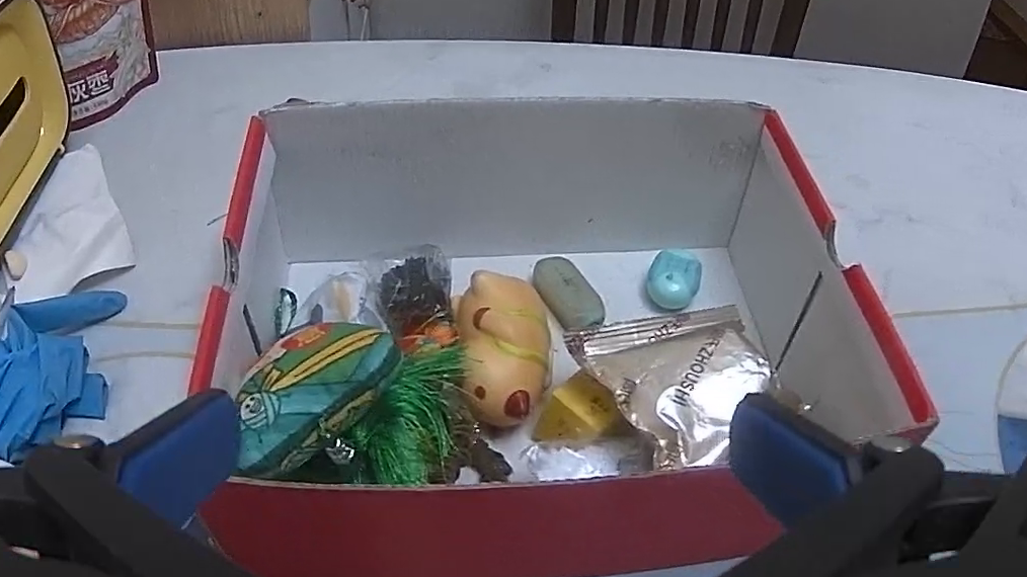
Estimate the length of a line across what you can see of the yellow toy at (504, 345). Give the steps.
Physical size ≈ 7.4 cm
Edges: (496, 273), (514, 426)
Size in pixels = √((514 − 496)² + (426 − 273)²) = 154 px
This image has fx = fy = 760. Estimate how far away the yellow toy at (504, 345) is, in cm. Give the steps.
Distance from the camera = focal length × physical size ÷ size in pixels = 760 × 7.4 ÷ 154 = 36.5 cm
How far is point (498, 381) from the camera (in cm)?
34.0
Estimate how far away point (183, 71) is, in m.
0.60
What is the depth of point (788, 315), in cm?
37.2
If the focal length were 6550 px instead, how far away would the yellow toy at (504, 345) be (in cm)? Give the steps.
Distance from the camera = focal length × physical size ÷ size in pixels = 6550 × 7.4 ÷ 154 = 314.7 cm
